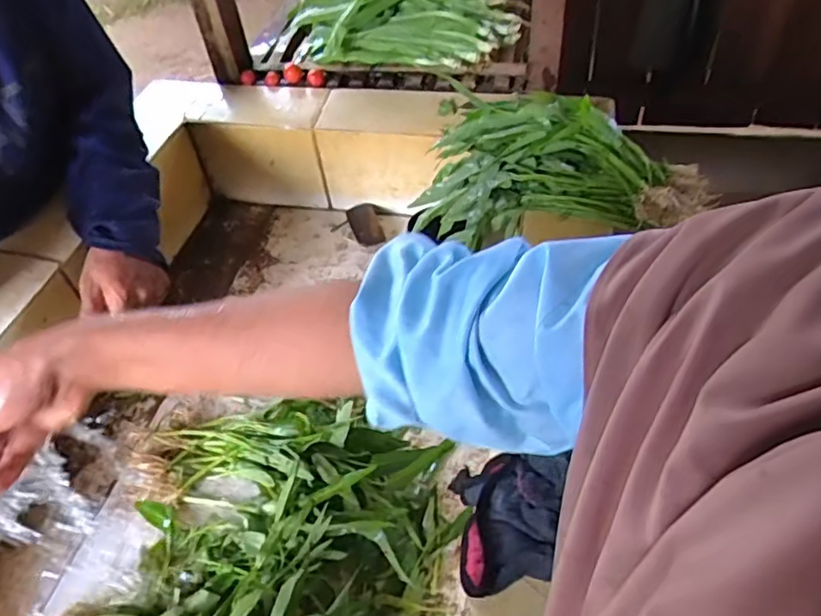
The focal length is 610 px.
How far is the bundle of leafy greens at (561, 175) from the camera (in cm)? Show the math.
Opposite edges: (437, 169), (717, 203)
Actual size ≈ 33.1 cm
Apparent size = √((717 − 437)² + (203 − 169)²) = 282 px
Distance = focal length × actual size ÷ apparent size = 610 × 33.1 ÷ 282 = 71.6 cm
